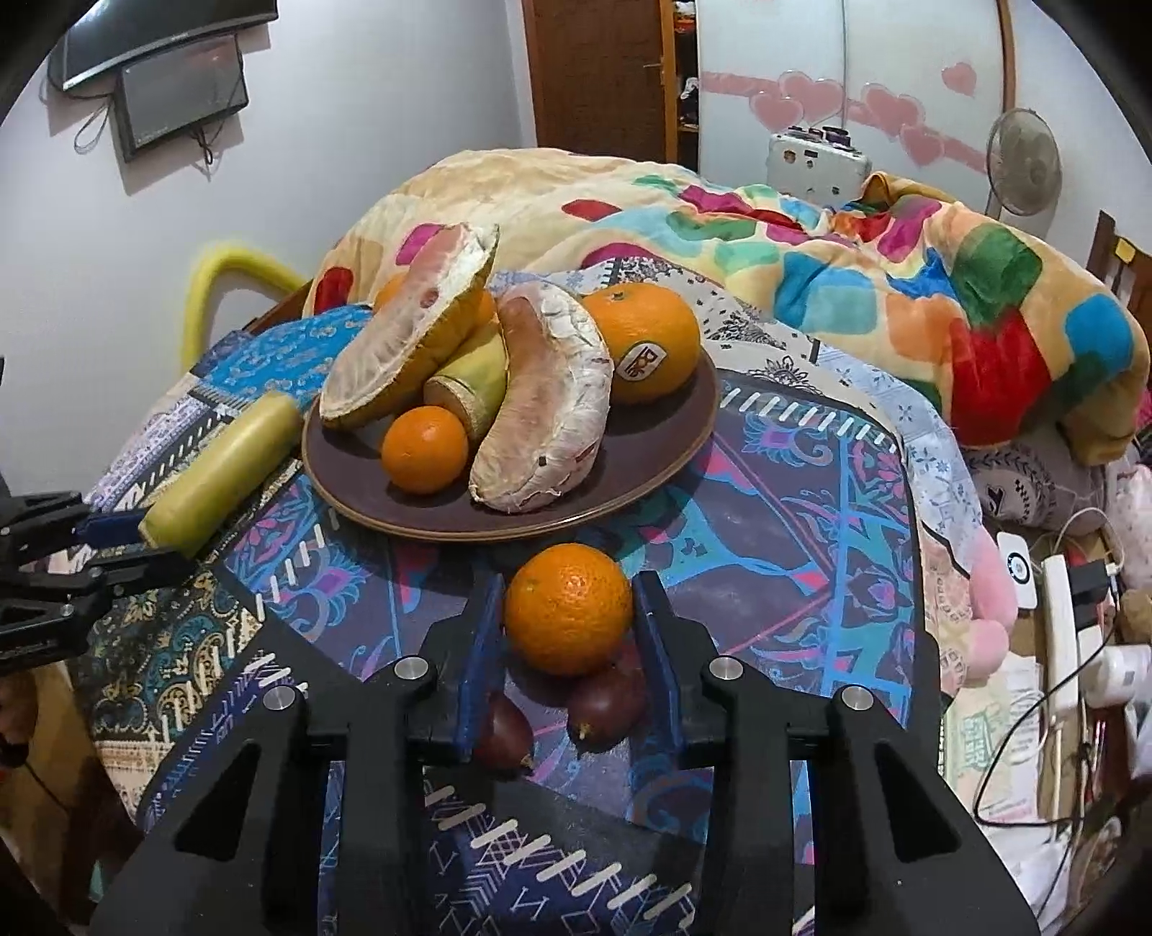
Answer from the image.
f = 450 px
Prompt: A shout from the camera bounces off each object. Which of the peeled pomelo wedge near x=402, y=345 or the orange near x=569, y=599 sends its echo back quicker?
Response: the orange

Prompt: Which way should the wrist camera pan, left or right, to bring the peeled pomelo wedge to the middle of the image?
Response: left

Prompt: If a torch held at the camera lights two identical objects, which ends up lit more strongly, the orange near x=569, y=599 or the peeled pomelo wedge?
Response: the orange

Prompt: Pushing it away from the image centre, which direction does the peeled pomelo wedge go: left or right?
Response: left

